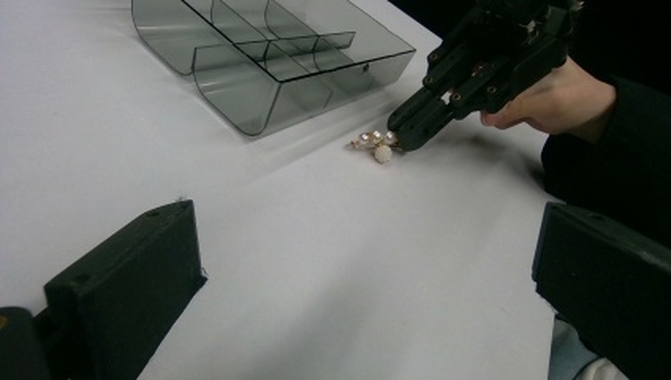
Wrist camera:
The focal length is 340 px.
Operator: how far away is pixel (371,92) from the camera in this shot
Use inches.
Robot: Close to 11.8 inches.
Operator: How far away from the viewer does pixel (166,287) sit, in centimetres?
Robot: Approximately 7.3 centimetres.
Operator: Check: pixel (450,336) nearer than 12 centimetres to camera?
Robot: No
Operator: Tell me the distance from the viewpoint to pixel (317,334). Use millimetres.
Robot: I'd say 142 millimetres.
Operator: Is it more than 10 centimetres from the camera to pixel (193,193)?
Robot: Yes
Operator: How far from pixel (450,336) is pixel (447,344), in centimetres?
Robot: Best guess: 0.5 centimetres.
